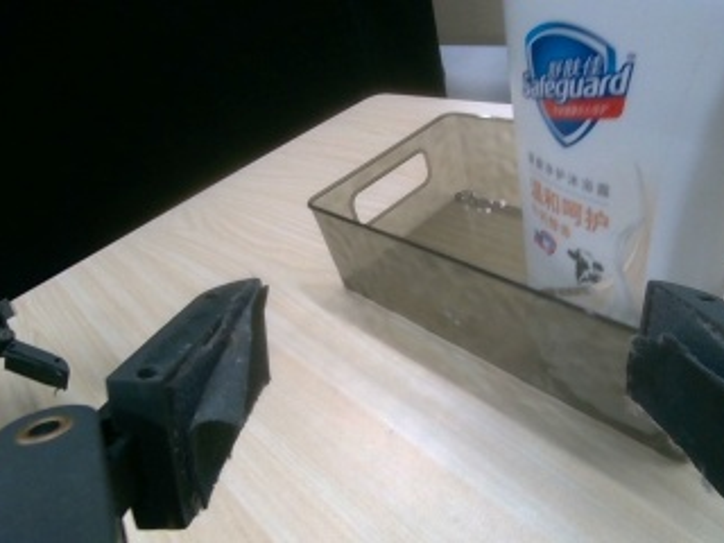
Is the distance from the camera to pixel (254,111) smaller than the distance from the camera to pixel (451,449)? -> no
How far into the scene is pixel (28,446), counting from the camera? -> ~0.061m
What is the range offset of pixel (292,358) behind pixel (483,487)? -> ~0.109m
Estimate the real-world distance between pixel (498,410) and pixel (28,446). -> ~0.235m
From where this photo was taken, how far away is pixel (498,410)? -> ~0.260m
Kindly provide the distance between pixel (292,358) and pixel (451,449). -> ~0.132m
